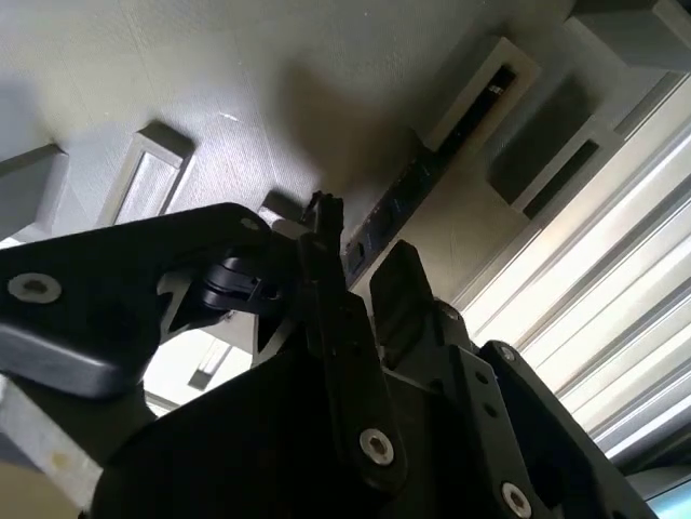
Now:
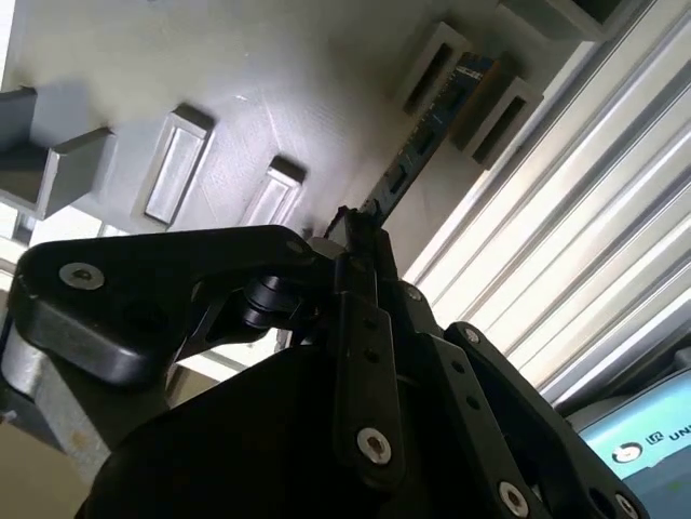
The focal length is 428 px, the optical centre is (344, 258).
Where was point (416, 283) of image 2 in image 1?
hidden
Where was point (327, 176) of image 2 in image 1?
hidden
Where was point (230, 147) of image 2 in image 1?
[214, 177]
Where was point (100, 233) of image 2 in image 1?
hidden
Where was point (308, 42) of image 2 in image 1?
[320, 51]
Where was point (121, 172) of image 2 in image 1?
[74, 200]
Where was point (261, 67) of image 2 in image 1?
[258, 79]
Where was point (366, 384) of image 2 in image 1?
on the gripper
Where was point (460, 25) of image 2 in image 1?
[519, 40]
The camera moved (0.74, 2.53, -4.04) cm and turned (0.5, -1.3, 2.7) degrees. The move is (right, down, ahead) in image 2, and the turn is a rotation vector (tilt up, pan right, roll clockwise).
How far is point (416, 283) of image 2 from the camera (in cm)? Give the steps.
In image 1: hidden, so can't triangulate
Estimated depth ~ 24.2 cm
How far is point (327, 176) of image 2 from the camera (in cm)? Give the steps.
In image 1: hidden, so can't triangulate
Estimated depth ~ 20.4 cm
